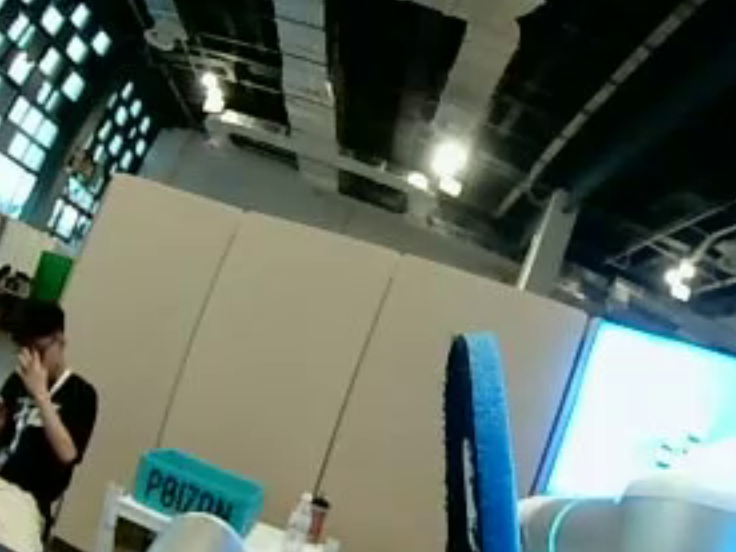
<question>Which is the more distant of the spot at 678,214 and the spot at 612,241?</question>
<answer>the spot at 612,241</answer>
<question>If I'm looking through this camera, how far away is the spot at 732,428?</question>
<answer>1.48 m</answer>
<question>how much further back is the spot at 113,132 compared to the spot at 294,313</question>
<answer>5.09 m</answer>
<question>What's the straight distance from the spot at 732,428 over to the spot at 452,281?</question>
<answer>1.21 m</answer>
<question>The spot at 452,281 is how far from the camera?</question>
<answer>2.26 m</answer>
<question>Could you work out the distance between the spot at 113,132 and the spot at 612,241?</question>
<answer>7.15 m</answer>
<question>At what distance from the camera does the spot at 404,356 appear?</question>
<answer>2.23 m</answer>
